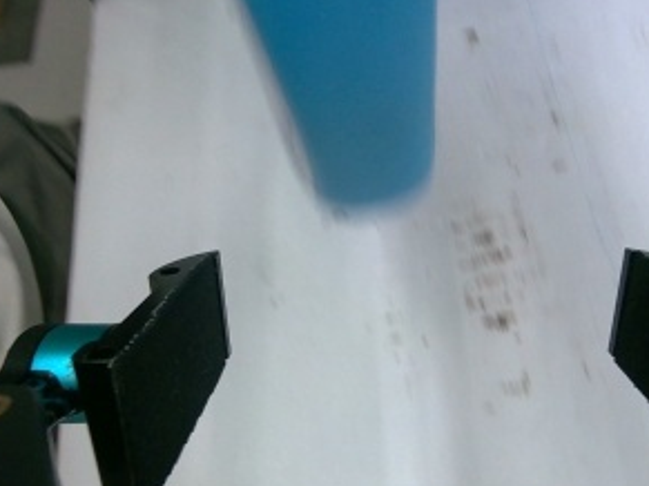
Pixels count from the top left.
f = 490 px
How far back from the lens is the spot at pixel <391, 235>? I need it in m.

0.273 m

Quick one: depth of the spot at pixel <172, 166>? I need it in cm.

31.5 cm

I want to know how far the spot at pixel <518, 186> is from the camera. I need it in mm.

267 mm

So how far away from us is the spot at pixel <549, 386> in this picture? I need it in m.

0.232 m

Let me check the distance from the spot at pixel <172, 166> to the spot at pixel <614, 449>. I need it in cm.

29.2 cm

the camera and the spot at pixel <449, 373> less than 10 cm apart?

no

